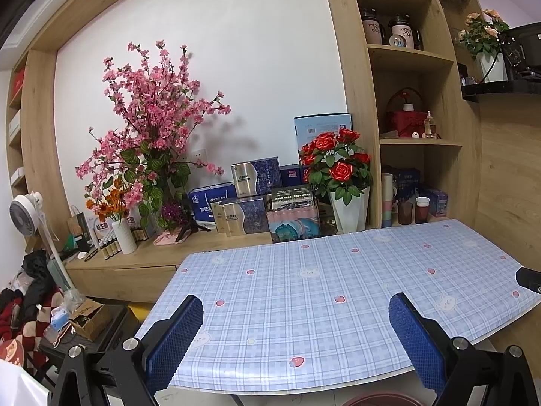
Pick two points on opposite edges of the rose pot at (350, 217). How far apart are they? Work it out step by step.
Physical size ≈ 13.8 cm
Edges: (333, 213), (367, 209)
Apparent size = √((367 − 333)² + (213 − 209)²) = 34 px
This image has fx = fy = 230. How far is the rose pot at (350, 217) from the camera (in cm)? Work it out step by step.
Distance from the camera = focal length × physical size / apparent size = 230 × 13.8 / 34 = 93.4 cm
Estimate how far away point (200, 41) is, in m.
0.871
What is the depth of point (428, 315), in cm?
44.7
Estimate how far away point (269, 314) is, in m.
0.543
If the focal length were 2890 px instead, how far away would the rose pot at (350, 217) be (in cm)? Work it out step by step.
Distance from the camera = focal length × physical size / apparent size = 2890 × 13.8 / 34 = 1173.0 cm
